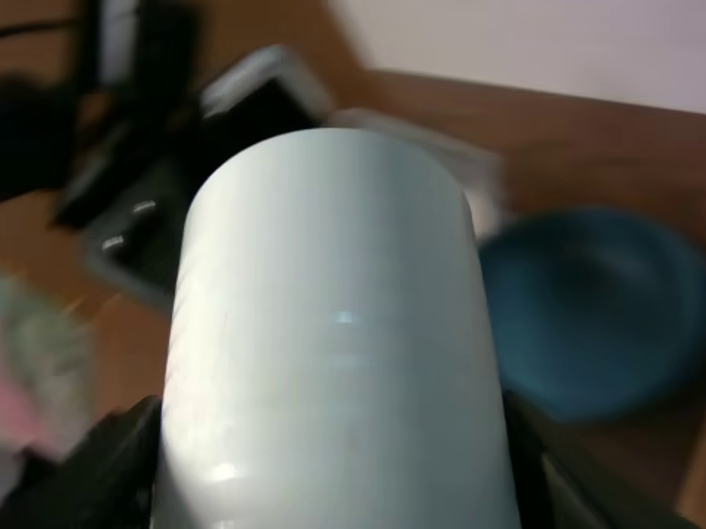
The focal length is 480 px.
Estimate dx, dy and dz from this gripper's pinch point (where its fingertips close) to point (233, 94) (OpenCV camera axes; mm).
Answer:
(-48, -111, 118)

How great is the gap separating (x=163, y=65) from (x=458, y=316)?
0.782ft

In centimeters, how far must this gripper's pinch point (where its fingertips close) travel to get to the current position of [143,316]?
83.2

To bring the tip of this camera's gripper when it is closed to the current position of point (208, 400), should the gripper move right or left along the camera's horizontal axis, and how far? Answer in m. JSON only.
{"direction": "left", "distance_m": 0.018}

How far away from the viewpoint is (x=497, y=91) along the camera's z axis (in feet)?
2.336

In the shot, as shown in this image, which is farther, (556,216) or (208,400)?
(556,216)

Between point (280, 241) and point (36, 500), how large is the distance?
0.055 meters

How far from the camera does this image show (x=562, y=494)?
0.073 metres

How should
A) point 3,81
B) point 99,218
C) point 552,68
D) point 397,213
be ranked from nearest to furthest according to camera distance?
point 397,213 < point 99,218 < point 3,81 < point 552,68

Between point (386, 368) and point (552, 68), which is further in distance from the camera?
point (552, 68)

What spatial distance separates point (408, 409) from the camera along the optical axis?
78 millimetres

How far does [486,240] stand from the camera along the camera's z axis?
1.540 ft

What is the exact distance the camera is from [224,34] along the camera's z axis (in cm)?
88.9

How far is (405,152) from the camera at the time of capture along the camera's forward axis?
0.332 feet

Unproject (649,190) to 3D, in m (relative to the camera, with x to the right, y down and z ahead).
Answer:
(0.282, -0.071, 0.470)

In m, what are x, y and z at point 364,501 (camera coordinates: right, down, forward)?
(0.002, 0.035, 0.070)

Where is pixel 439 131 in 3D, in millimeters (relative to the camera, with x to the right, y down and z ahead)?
(128, -200, 725)

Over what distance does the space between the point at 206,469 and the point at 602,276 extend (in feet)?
1.393

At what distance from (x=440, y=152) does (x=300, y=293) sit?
471 mm

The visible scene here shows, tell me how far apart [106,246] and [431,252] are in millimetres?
164

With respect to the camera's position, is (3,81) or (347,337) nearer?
(347,337)

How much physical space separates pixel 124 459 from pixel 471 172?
43.2cm

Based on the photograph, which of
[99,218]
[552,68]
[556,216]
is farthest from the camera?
[552,68]

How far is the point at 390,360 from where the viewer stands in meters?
0.081

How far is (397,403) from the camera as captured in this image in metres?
0.078

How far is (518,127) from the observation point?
0.634 m

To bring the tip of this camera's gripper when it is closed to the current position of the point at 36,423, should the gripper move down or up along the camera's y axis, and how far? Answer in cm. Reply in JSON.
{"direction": "down", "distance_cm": 34.9}
